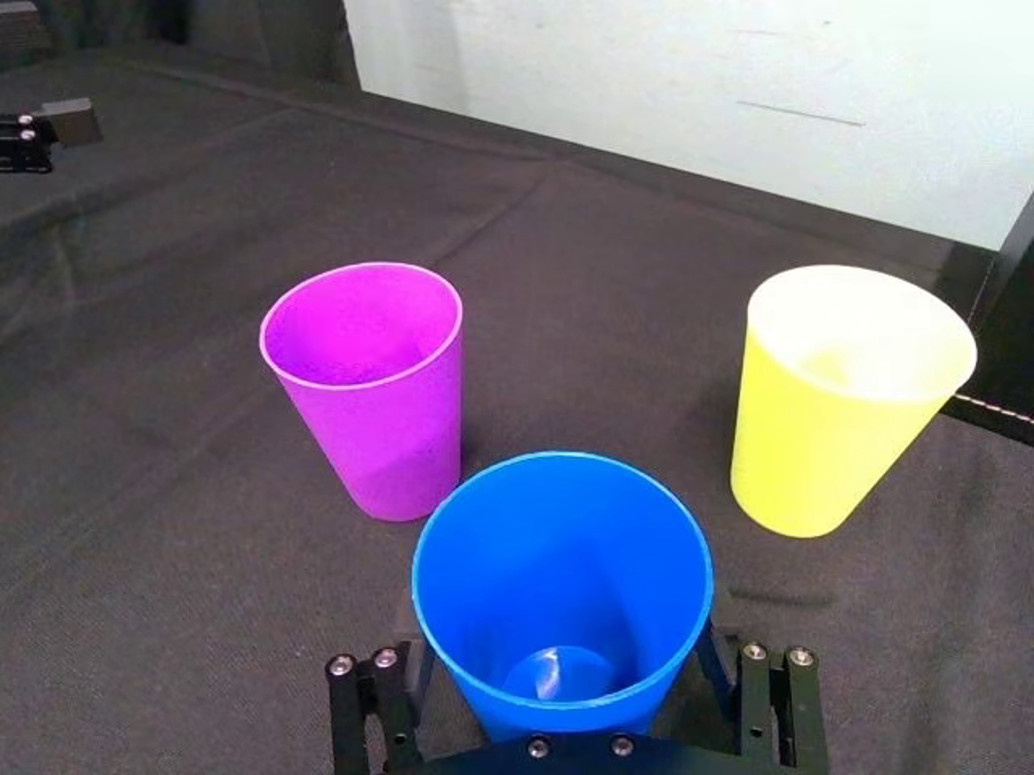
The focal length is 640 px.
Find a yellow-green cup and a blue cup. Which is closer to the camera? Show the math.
Yellow-green cup: pixel (857, 356), depth ≈ 22.1 cm
Blue cup: pixel (566, 585), depth ≈ 18.0 cm
Depths: 18.0 < 22.1
Closer to the camera: blue cup
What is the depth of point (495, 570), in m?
0.17
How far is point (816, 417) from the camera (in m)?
0.18
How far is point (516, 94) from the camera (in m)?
0.80
